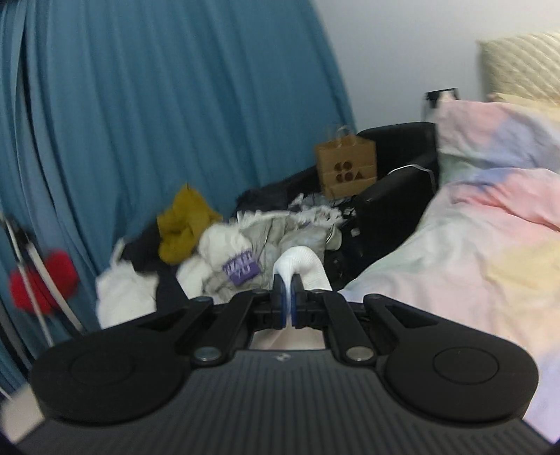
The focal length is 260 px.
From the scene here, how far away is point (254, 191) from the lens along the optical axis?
110.4 centimetres

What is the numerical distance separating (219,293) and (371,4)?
1.617 meters

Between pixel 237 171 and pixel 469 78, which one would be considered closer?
pixel 469 78

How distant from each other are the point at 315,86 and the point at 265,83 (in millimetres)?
364

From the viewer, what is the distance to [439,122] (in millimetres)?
723

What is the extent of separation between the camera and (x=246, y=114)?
133.3 cm

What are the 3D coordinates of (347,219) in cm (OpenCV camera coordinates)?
(26.4, 0.6, 107.0)

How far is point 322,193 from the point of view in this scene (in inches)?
56.74

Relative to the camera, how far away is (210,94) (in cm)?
124.2

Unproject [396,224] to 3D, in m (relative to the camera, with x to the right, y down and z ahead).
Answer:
(0.395, 0.024, 0.861)

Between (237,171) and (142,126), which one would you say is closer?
(142,126)

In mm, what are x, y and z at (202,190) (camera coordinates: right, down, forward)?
(-423, -140, 1292)

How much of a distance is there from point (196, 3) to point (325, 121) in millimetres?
1150

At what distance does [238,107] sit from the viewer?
132.0 cm

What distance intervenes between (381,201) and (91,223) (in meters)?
1.286

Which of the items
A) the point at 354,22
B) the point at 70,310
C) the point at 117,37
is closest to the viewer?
the point at 70,310

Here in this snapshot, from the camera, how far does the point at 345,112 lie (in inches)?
64.49

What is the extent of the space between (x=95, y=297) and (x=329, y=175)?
1.413m

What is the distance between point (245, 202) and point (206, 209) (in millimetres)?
174

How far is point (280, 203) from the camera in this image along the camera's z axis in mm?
1147

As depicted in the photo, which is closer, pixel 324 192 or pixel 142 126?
pixel 142 126

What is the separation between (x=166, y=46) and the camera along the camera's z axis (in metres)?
1.069

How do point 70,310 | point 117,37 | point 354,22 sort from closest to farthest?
point 70,310
point 117,37
point 354,22
